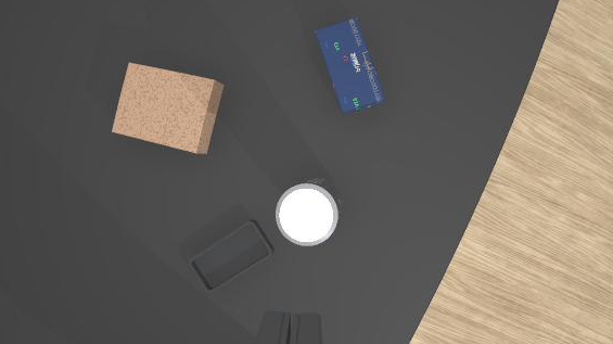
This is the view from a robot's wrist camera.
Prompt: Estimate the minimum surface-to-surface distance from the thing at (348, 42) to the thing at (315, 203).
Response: 7.3 centimetres.

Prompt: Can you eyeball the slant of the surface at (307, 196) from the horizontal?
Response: 0°.

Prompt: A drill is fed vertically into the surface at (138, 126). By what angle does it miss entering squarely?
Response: 0°.

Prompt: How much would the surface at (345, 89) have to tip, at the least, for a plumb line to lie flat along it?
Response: 90°.

